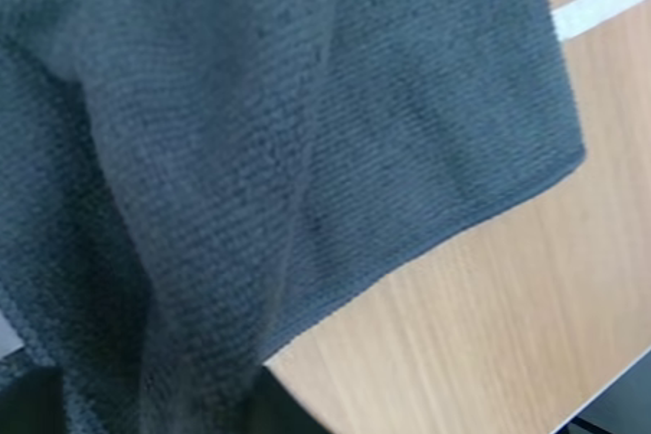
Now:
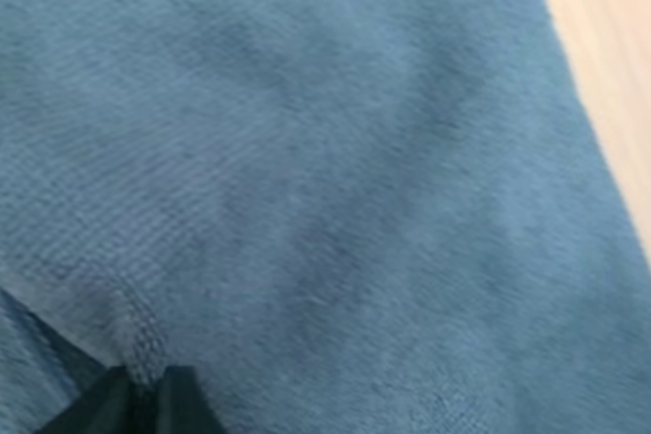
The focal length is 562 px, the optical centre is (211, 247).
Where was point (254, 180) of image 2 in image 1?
out of view
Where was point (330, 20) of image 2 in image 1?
out of view
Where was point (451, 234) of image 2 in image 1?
out of view
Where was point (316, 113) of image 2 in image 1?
out of view
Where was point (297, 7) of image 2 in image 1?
out of view
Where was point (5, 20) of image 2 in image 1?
out of view
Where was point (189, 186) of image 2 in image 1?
out of view
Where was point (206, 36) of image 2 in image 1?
out of view
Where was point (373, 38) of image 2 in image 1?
out of view
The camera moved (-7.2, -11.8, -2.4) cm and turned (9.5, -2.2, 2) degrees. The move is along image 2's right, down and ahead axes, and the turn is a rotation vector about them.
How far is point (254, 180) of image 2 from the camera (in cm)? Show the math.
In image 1: out of view, so can't triangulate
Estimated depth: about 13.7 cm
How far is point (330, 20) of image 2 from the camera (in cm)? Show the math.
In image 1: out of view, so can't triangulate
Estimated depth: about 14.7 cm
